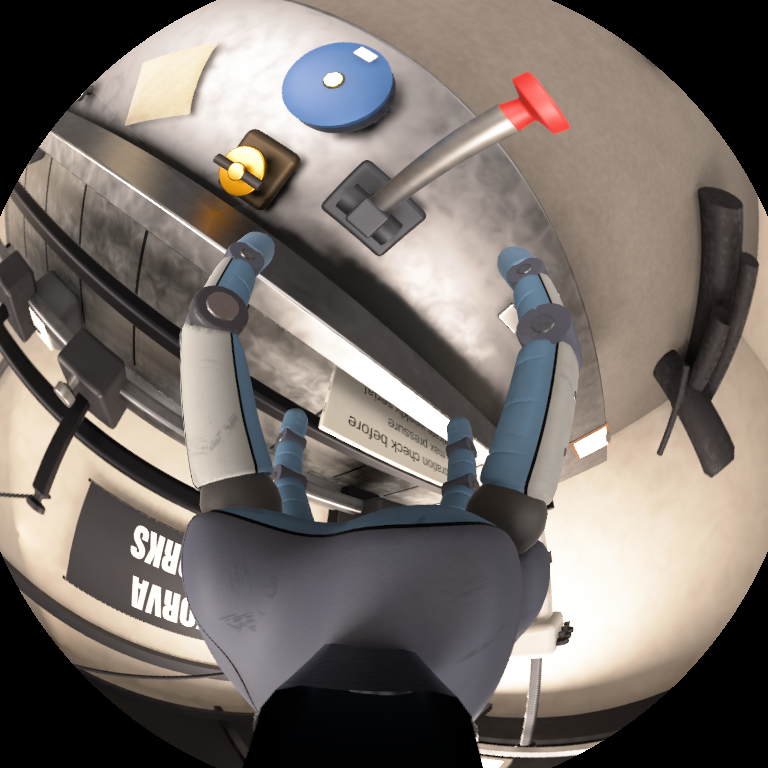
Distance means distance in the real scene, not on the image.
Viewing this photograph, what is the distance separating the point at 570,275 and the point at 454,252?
30.6cm

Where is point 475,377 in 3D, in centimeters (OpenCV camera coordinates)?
(27.6, -2.0, 72.7)

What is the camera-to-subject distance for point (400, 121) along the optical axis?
0.271 metres

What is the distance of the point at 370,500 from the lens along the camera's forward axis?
3.092 feet

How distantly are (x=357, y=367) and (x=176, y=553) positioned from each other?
3.344 meters

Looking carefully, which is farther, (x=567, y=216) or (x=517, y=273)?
(x=567, y=216)

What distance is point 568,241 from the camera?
1.049 m

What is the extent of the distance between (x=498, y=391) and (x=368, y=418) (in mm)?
469

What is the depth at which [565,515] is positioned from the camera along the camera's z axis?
2.608 meters

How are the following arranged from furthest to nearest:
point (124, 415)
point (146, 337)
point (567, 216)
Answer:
point (124, 415) → point (567, 216) → point (146, 337)

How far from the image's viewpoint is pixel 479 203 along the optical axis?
1.245 feet

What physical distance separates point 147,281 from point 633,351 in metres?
3.181

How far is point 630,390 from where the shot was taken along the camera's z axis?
6.294 ft

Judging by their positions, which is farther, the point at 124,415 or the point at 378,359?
the point at 124,415

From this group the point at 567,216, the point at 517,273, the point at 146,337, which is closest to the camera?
the point at 517,273

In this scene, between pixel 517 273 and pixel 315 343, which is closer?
pixel 517 273

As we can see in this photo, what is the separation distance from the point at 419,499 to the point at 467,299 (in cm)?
117.8

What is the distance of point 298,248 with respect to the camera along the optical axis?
0.468 m

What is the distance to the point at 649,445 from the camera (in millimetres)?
2046

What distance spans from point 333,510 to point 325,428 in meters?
0.915

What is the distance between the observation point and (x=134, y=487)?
5.938 feet

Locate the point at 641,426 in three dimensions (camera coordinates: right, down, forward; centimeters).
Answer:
(374.7, 61.8, 226.2)

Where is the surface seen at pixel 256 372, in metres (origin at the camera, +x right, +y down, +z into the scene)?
(-0.353, -0.032, 0.637)
